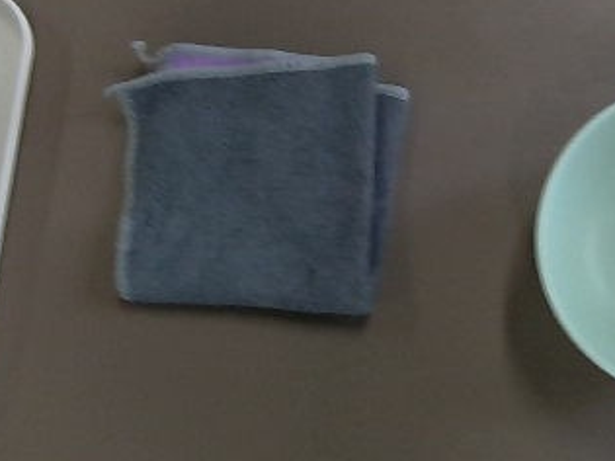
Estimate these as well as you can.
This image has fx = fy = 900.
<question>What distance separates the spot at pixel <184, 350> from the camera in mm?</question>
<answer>443 mm</answer>
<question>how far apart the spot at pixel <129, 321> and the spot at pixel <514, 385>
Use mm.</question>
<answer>186 mm</answer>
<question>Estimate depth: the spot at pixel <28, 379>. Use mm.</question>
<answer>455 mm</answer>
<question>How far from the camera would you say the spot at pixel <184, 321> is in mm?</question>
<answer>445 mm</answer>
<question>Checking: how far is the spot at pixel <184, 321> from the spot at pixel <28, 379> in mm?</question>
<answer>80 mm</answer>
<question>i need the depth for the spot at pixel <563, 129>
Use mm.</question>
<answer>424 mm</answer>
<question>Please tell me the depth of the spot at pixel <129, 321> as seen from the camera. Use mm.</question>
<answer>450 mm</answer>
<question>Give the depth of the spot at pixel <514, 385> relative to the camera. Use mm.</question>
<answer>412 mm</answer>
